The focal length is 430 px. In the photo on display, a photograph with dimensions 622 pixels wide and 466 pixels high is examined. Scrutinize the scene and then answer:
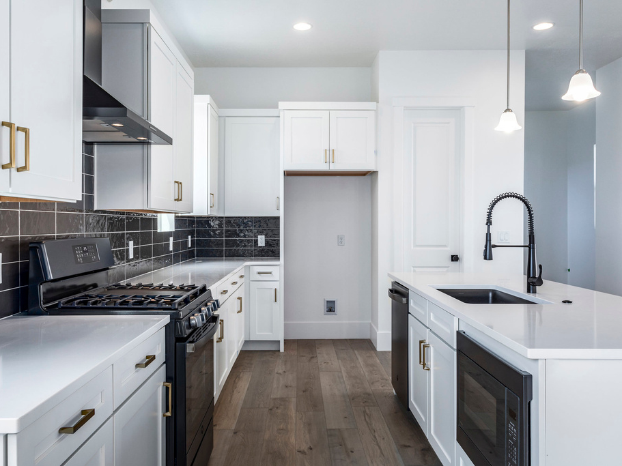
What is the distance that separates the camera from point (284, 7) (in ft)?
10.5

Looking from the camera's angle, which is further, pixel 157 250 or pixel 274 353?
pixel 274 353

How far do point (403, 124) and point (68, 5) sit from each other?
3.04 m

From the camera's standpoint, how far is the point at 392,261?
4.09 metres

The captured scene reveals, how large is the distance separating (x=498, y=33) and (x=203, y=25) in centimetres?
245

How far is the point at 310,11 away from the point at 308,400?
2842 millimetres

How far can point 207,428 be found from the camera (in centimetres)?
210

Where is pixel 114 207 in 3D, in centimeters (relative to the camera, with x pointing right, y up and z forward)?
(-104, 14, 229)

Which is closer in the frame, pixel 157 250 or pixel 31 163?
pixel 31 163

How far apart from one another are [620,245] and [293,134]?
3371 mm

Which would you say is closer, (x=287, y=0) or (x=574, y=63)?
(x=287, y=0)

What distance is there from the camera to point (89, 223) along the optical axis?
7.47 ft

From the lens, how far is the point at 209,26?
11.5ft

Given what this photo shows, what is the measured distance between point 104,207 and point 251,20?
199 centimetres

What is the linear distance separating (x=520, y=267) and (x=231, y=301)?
8.96 ft

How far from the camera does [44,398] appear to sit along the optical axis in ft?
2.93

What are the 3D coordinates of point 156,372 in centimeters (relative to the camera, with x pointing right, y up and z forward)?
(-57, -51, 159)

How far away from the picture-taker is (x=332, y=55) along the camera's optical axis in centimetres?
414

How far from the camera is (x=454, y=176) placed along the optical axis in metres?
4.10

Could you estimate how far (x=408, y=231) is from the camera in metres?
4.09

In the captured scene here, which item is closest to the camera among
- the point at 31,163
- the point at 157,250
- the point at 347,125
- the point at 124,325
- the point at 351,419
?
the point at 31,163

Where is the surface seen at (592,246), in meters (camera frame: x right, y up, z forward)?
(3.85, -0.19, 5.89)

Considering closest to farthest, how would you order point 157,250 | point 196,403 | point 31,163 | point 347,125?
1. point 31,163
2. point 196,403
3. point 157,250
4. point 347,125
